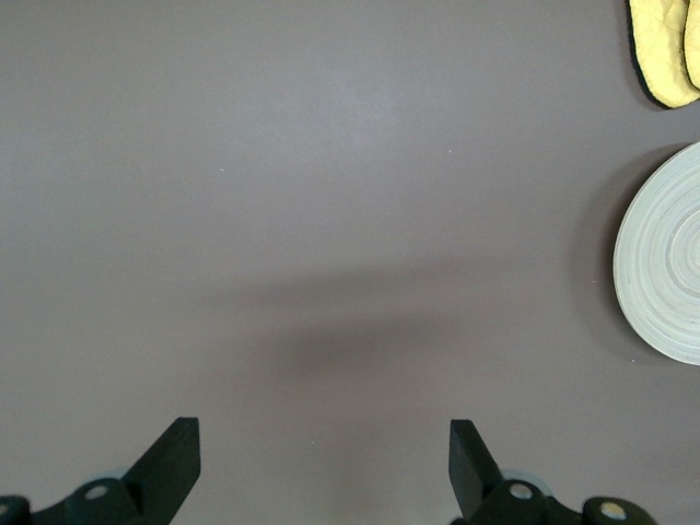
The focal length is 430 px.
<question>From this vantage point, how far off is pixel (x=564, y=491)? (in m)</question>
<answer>Approximately 0.615 m.</answer>
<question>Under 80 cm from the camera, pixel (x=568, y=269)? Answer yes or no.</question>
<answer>yes</answer>
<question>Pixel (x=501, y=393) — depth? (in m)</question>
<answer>Its depth is about 0.583 m.</answer>
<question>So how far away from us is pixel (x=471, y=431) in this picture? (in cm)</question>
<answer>About 13.6 cm.</answer>
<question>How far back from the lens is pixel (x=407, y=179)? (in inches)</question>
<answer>Its depth is about 20.7 in.</answer>
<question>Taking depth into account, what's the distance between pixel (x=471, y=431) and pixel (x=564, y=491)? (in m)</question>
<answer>My estimate is 0.617 m.</answer>
